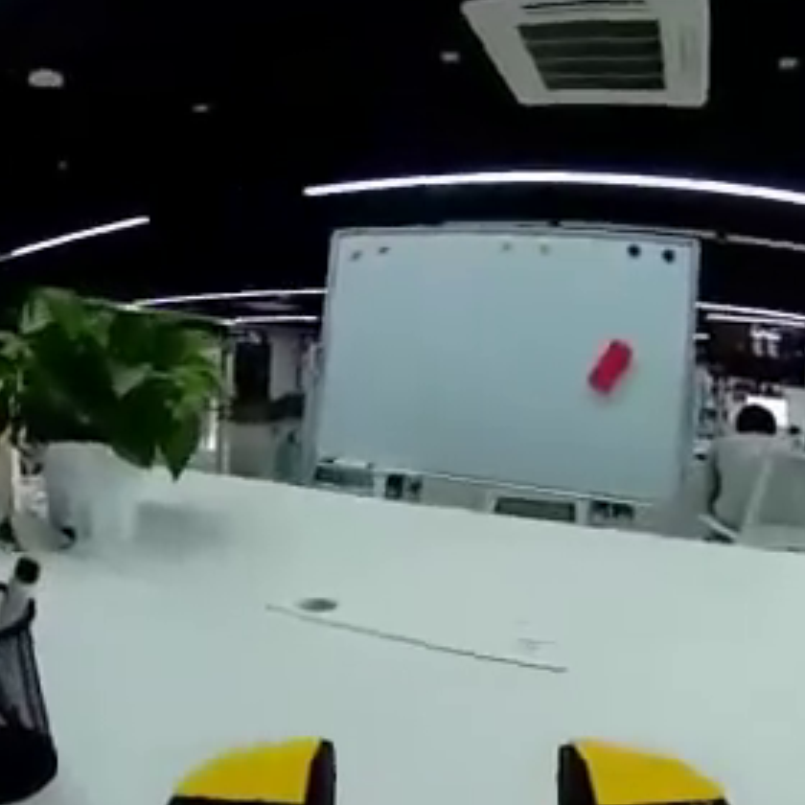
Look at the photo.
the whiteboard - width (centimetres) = 61.8
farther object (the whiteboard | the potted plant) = whiteboard
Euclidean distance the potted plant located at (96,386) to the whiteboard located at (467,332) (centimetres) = 94.0
